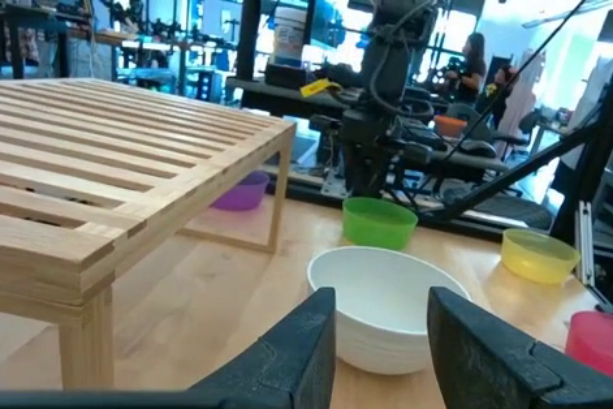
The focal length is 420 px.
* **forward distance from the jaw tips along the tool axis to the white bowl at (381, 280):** 29.2 cm.
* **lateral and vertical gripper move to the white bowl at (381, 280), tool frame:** Right: 2.5 cm, then down: 13.1 cm.
